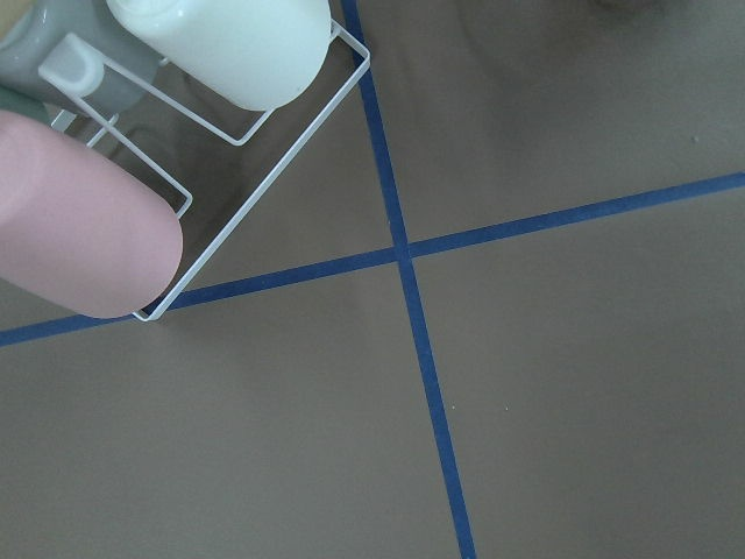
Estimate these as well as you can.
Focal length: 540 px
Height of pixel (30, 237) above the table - 5.7in
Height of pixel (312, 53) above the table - 3.9in
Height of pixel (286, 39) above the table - 4.5in
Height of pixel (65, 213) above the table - 5.4in
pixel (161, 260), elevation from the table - 3.1in
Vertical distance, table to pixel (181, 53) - 5.3in
